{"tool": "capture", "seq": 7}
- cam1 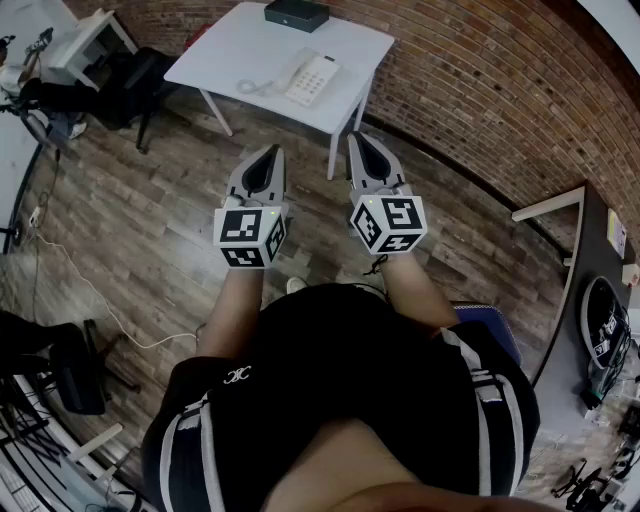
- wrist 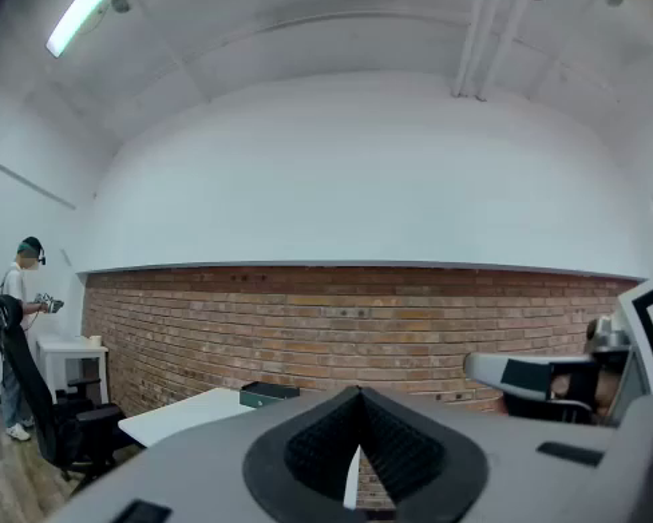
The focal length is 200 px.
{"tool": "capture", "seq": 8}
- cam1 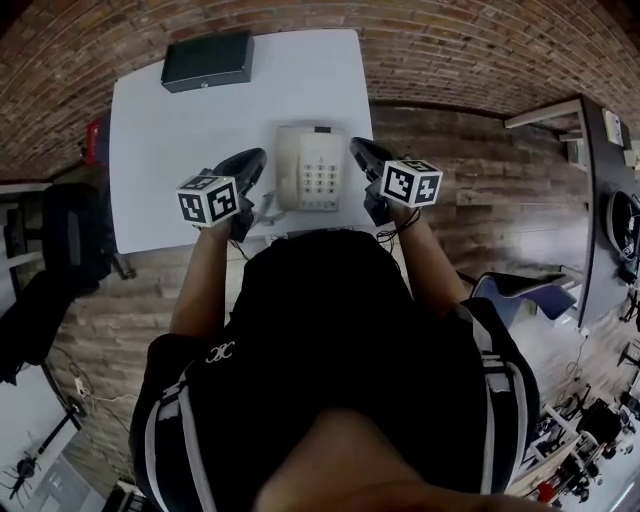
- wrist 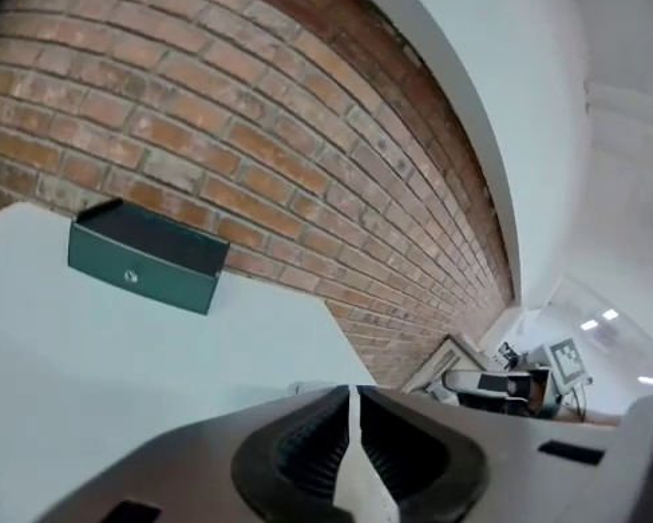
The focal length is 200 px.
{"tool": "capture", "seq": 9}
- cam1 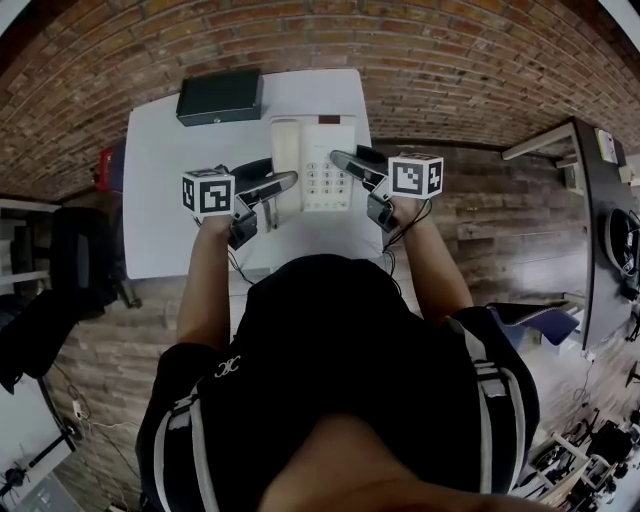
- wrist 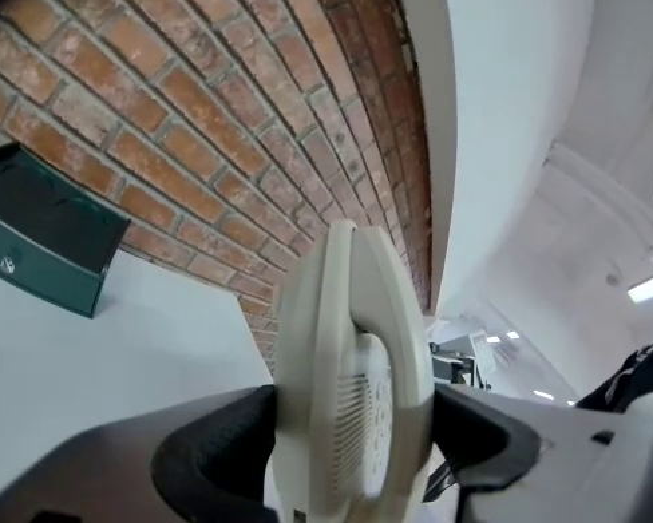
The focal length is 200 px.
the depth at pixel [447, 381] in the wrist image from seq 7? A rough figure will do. 0.76 m.
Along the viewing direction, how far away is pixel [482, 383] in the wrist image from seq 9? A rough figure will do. 0.17 m.
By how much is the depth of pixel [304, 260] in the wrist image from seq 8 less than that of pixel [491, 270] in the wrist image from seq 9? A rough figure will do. 1.69 m.
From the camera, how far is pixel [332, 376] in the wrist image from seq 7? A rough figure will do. 0.88 m.
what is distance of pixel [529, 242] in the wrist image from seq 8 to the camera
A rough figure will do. 0.84 m.
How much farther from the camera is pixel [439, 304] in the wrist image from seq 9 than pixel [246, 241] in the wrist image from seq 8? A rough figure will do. 1.38 m.
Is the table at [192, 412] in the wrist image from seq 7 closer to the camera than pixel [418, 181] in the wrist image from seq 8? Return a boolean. False
